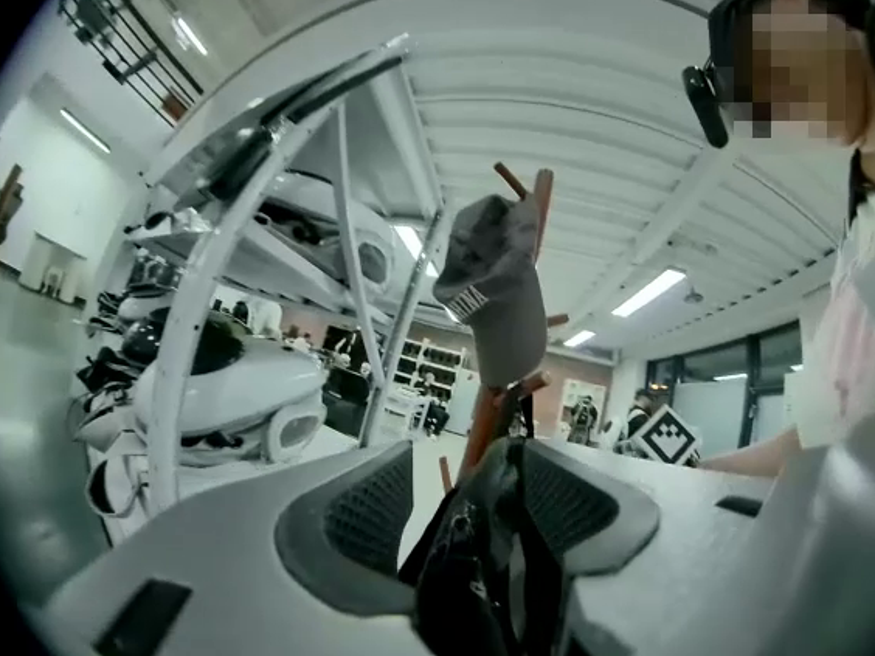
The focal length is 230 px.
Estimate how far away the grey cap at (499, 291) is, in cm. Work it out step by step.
Physical span ≈ 12.5 cm
Edges: (435, 296), (539, 288)
Span in the image = √((539 − 435)² + (296 − 288)²) = 104 px
Depth = focal length × physical span ÷ span in the image = 230 × 12.5 ÷ 104 = 27.6 cm
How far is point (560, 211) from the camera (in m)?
1.87
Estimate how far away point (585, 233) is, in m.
2.02
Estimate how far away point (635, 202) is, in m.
1.47
